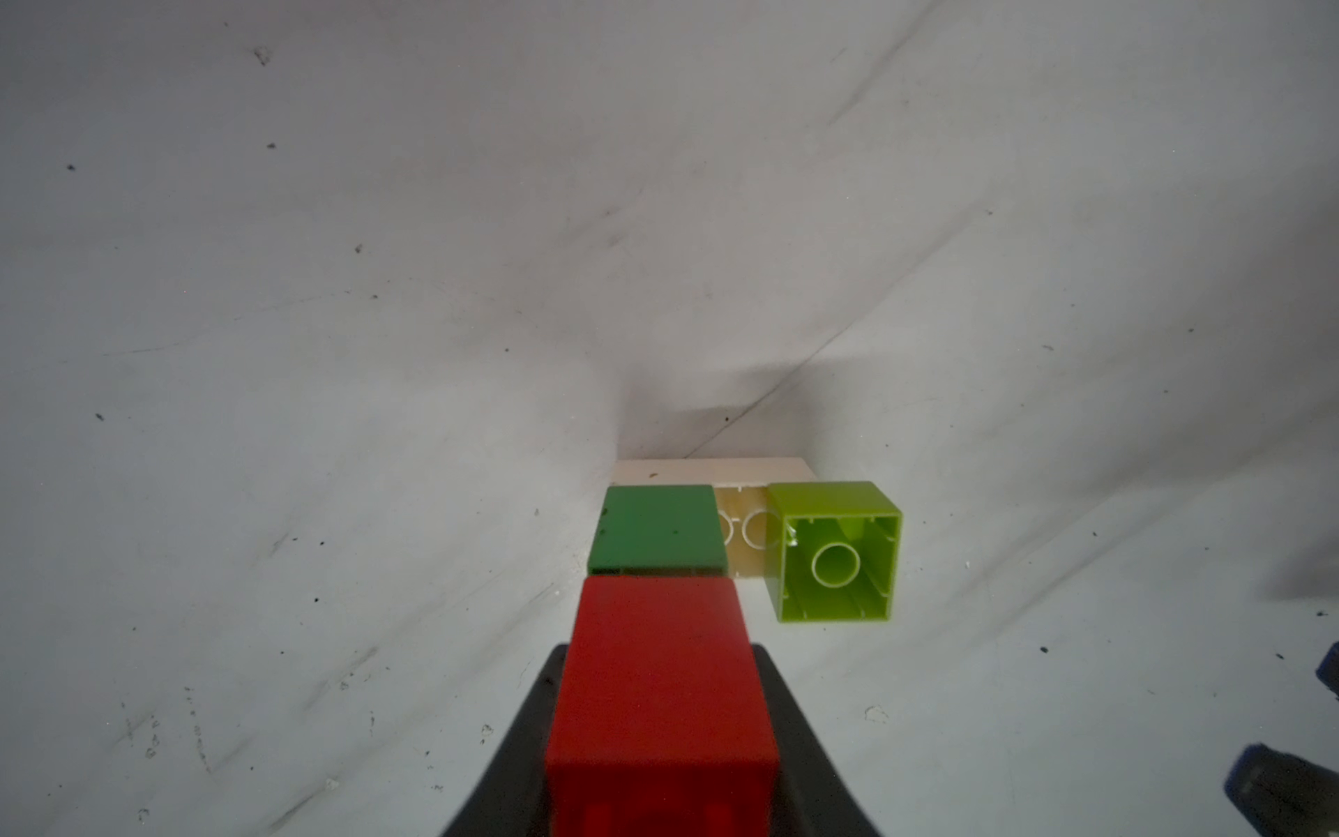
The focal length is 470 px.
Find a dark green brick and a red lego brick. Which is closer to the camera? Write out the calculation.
Dark green brick: pixel (657, 533), depth ≈ 10.7 cm
Red lego brick: pixel (662, 759), depth ≈ 6.2 cm
Comparison: 6.2 < 10.7
Closer: red lego brick
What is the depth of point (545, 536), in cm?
16.7
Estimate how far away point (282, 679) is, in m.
0.185
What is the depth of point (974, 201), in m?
0.136
